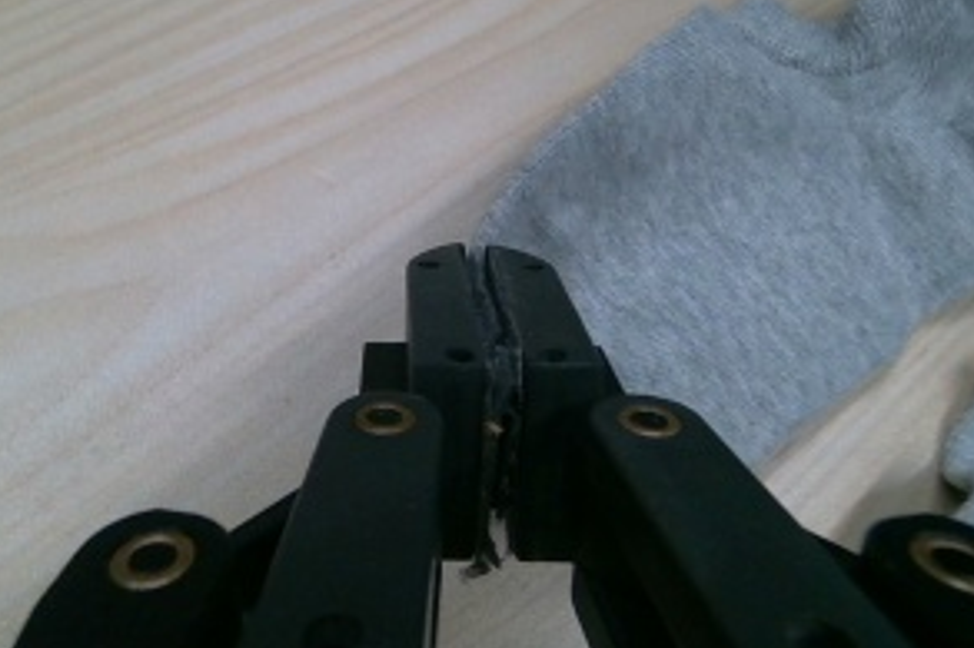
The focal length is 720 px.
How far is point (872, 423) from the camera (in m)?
0.13
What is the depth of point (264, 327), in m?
0.13
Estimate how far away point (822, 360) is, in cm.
12.3
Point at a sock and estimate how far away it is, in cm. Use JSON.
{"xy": [809, 174], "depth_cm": 14.5}
